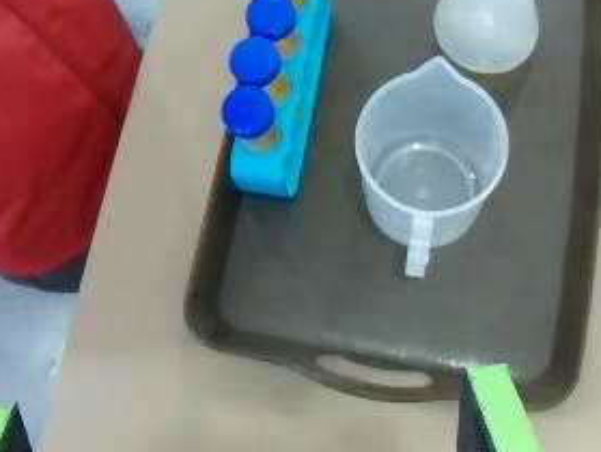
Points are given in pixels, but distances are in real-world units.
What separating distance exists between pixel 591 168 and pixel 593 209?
0.03m

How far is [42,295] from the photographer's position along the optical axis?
1.57 meters

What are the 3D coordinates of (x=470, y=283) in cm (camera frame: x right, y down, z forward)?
(12.6, 4.2, 57.1)

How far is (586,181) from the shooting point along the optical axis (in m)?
0.56

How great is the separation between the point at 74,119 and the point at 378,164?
0.870 feet

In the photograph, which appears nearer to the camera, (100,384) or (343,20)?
(100,384)

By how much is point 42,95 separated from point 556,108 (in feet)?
1.34

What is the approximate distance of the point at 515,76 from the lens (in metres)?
0.61

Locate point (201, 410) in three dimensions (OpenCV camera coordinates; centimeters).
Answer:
(-7.1, 13.8, 57.1)

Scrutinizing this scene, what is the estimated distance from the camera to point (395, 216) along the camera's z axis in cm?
49.8

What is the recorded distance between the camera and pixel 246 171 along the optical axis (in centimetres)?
55.3

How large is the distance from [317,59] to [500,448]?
1.729ft

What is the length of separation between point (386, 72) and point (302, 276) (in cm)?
17.7

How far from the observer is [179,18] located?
65.6cm

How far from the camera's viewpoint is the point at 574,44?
0.61 metres

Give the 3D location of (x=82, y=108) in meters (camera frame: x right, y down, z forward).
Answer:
(-0.187, -0.102, 0.652)

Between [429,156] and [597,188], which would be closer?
[597,188]

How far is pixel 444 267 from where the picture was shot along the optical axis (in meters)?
0.58

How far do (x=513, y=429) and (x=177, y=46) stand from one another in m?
0.58

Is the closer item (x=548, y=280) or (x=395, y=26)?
(x=548, y=280)

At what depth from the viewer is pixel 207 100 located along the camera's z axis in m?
0.63
